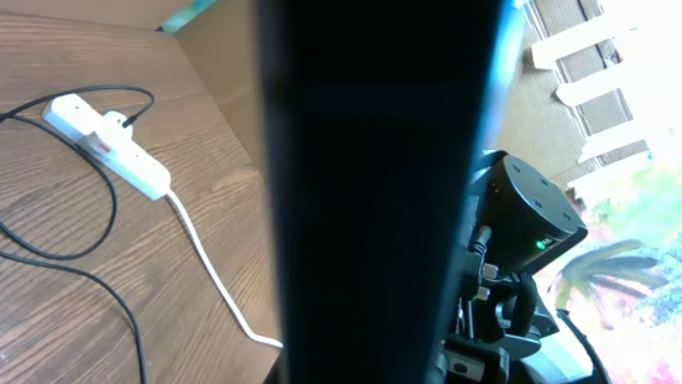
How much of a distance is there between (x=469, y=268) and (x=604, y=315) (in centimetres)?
100.8

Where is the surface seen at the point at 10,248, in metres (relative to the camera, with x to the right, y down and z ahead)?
(-0.362, 0.062, 0.423)

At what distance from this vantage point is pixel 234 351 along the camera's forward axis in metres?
0.668

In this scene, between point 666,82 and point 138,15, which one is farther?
point 666,82

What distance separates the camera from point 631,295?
39.18 inches

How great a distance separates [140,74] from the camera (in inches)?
31.05

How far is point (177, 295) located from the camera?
24.04 inches

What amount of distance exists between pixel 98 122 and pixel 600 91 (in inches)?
39.89

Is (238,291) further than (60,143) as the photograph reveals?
Yes

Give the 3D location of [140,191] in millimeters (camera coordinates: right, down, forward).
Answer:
(-326, -1, 639)

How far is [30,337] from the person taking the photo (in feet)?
1.319

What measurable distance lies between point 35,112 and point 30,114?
0.037 ft

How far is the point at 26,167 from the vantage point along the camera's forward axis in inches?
18.97

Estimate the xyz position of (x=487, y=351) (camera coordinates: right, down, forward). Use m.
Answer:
(0.068, 0.074, 0.188)

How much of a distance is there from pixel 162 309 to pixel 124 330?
73 millimetres

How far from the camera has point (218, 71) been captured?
102.1 centimetres

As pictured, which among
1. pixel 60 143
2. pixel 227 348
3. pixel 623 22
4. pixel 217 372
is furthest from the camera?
pixel 623 22

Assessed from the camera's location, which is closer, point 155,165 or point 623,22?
point 155,165

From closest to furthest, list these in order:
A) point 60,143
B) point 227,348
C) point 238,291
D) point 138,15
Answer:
point 60,143, point 227,348, point 238,291, point 138,15

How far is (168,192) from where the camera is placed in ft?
2.287

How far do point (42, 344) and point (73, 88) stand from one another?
39.7cm

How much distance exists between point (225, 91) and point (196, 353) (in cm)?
67.2

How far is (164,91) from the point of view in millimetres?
839
